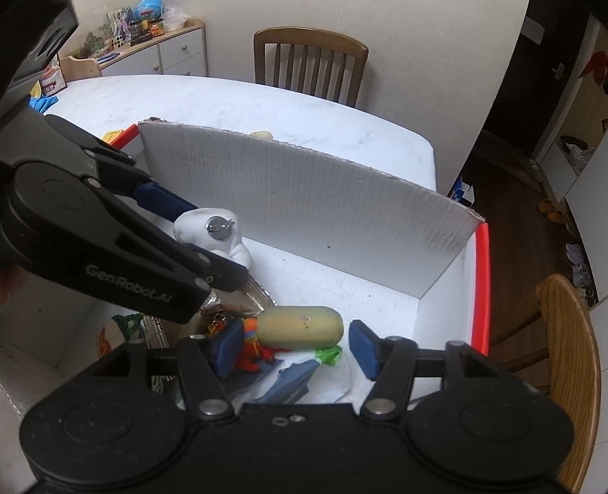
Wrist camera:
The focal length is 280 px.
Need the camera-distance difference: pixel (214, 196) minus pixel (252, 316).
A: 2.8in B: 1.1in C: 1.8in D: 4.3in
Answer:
C: 1.8in
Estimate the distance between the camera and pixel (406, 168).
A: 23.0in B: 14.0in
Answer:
B: 14.0in
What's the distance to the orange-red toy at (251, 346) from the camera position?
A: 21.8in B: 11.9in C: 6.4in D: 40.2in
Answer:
C: 6.4in
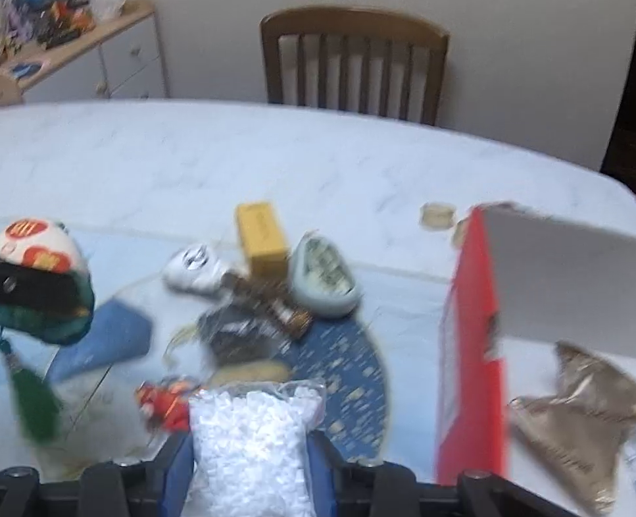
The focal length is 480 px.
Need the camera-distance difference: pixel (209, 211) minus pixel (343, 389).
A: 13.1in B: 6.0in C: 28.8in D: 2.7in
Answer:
B: 6.0in
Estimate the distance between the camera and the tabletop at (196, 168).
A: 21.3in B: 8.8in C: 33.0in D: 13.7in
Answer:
A: 21.3in
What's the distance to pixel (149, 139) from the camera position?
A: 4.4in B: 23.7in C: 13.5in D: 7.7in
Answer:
B: 23.7in
